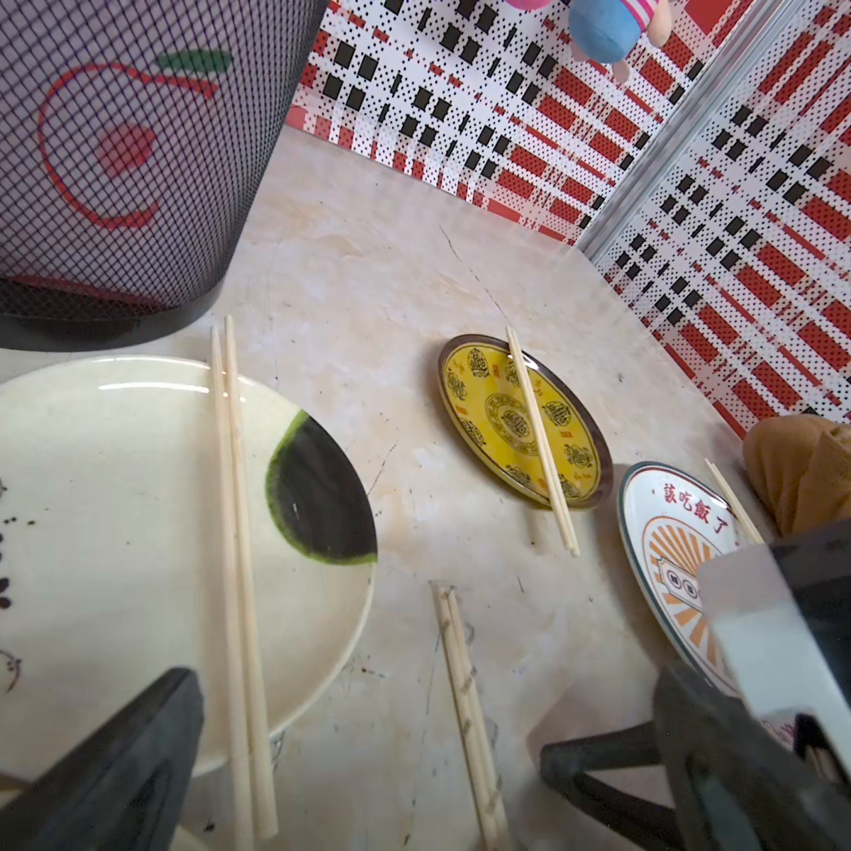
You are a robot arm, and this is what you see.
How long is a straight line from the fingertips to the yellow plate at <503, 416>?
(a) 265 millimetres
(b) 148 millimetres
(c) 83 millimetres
a
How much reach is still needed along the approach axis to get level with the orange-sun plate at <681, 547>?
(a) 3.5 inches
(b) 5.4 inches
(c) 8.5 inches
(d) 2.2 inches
c
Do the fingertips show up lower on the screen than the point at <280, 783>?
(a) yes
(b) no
b
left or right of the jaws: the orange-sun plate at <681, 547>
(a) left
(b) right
b
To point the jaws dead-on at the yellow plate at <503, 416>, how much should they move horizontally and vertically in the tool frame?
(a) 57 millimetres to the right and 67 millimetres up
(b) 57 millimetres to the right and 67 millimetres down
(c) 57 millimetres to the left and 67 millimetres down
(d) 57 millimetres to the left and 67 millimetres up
b
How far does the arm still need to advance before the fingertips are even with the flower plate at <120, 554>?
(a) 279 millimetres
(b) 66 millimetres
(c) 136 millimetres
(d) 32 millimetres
b
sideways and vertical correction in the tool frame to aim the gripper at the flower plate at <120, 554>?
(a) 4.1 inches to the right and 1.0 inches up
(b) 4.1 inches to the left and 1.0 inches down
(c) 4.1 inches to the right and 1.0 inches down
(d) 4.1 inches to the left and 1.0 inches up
b
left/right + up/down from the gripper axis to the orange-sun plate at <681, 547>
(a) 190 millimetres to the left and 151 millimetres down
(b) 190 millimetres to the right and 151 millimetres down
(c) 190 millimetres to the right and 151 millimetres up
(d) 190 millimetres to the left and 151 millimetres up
b
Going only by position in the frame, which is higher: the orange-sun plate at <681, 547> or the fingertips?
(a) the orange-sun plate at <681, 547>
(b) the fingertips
a
